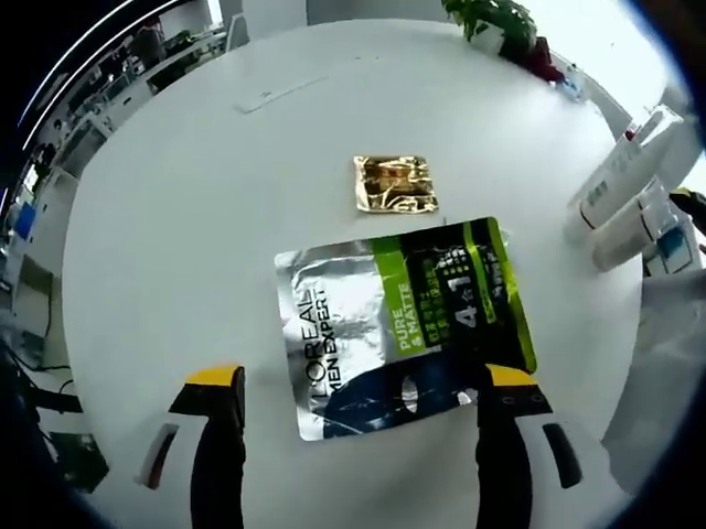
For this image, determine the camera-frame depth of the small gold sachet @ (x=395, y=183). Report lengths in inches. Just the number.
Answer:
6.9
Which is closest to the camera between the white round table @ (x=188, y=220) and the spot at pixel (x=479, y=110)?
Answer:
white round table @ (x=188, y=220)
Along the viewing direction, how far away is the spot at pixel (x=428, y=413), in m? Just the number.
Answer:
0.115
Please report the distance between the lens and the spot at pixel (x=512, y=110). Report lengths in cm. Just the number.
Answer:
25.6
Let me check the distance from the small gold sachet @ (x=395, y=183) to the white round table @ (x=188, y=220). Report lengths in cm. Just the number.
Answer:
18.4
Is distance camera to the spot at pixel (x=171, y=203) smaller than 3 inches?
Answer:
No.
